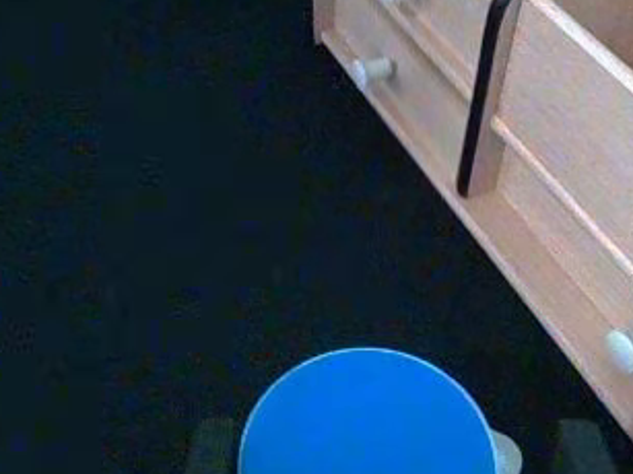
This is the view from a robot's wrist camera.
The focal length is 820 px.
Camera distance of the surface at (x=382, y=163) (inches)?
11.9
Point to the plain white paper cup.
Can't see any plain white paper cup
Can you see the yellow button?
No
